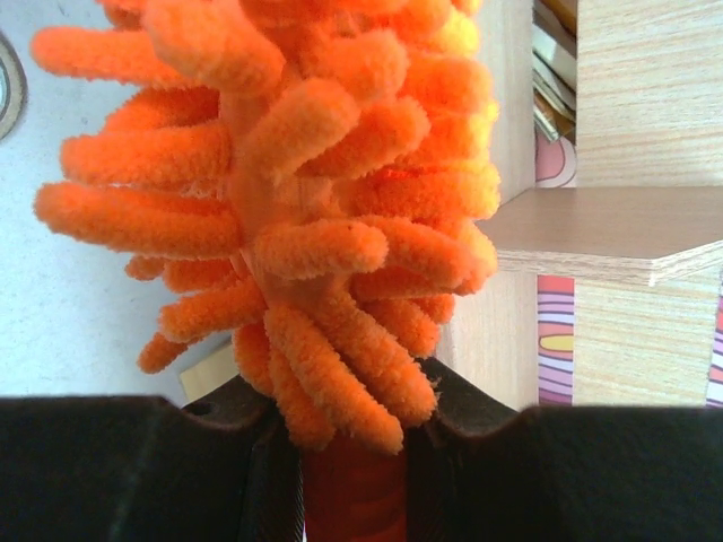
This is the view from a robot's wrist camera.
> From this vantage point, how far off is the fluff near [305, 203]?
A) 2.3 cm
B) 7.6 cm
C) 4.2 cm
B)
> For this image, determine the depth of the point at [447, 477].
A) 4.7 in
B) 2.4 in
B)
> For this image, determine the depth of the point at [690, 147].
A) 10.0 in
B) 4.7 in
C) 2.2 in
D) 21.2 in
A)
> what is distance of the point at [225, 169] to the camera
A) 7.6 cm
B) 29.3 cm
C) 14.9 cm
A)
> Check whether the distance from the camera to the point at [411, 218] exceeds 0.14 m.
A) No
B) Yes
A)
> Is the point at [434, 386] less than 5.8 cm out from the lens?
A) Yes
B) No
B)
